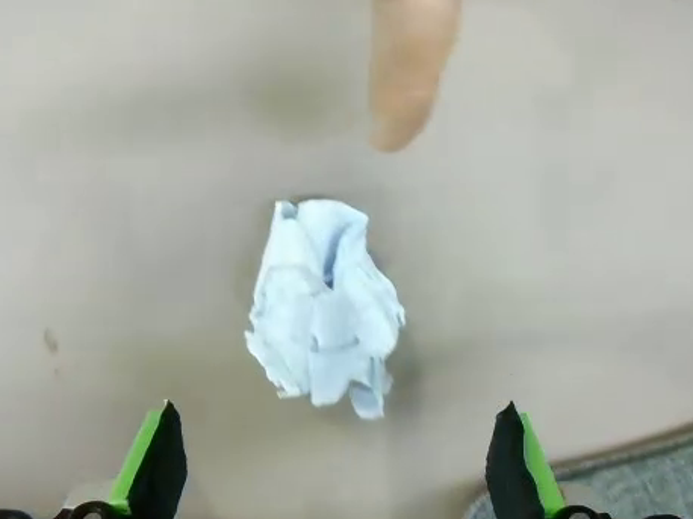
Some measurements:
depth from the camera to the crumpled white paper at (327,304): 6.2 in
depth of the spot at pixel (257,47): 7.3 in
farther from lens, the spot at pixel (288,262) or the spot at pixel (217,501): The spot at pixel (217,501)
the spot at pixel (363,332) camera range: 6.9 in
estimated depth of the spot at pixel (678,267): 8.5 in
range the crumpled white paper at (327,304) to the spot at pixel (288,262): 0.7 in
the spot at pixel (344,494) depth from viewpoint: 8.4 in
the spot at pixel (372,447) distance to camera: 8.3 in
